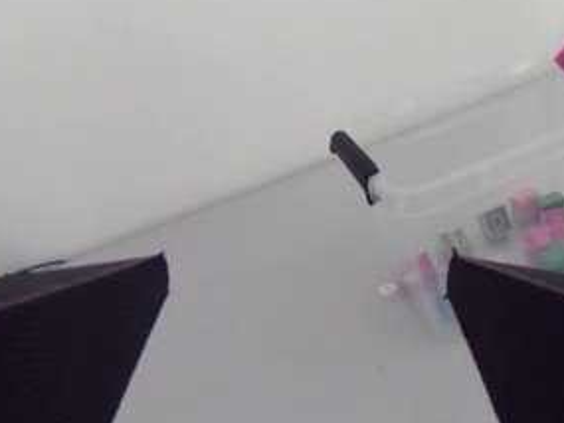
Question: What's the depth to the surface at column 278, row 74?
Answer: 0.731m

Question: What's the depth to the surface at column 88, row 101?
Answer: 0.676m

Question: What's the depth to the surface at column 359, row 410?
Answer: 0.349m

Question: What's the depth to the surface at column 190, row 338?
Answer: 0.496m

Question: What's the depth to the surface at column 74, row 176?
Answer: 0.723m

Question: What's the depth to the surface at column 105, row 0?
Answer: 0.615m

